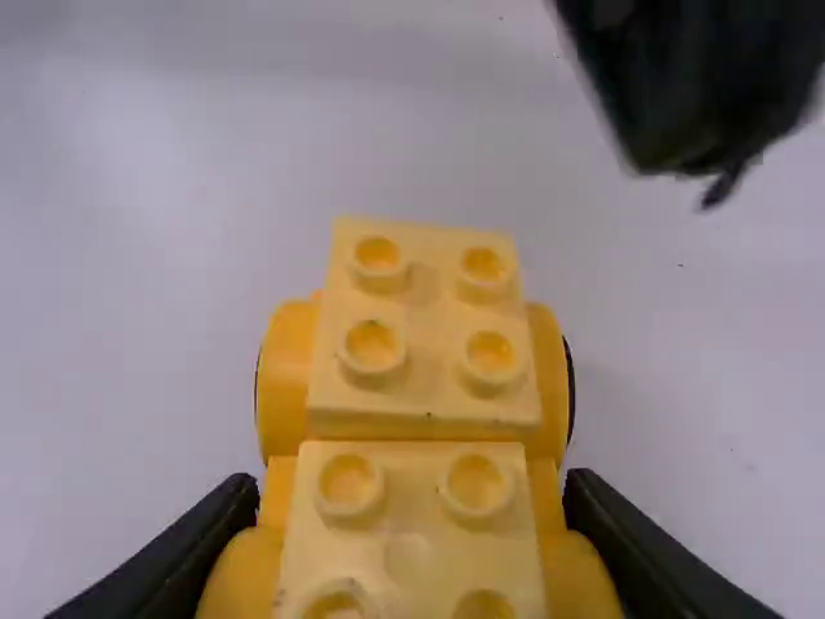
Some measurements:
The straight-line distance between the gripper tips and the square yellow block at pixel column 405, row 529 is 0.033 m.
